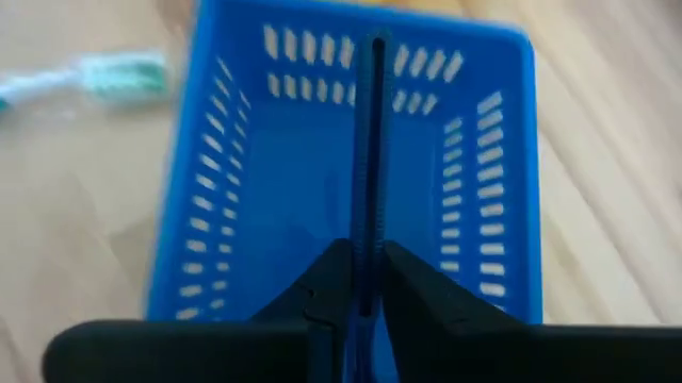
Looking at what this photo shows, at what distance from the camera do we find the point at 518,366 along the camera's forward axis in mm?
38

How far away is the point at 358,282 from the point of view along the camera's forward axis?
0.313 feet

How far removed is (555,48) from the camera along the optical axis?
0.624ft

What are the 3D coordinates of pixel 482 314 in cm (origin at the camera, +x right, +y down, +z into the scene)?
(2.6, 2.2, 6.2)

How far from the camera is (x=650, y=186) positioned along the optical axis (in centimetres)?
18.3

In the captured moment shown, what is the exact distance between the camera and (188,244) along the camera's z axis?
0.342 ft

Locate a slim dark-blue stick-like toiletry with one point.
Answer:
(372, 160)

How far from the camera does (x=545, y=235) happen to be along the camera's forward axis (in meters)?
0.170

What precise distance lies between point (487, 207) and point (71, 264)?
6.60 inches

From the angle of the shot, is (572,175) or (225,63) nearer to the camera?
(225,63)

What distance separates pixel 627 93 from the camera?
0.191 meters

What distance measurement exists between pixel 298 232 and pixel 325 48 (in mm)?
76

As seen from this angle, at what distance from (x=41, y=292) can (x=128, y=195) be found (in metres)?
0.050

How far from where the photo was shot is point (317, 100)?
15.8 centimetres

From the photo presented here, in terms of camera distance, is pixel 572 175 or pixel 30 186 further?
pixel 572 175

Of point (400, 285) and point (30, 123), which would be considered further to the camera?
point (30, 123)

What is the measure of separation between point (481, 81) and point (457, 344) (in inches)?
4.30

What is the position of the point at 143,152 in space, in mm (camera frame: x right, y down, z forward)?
(-87, -18, 153)
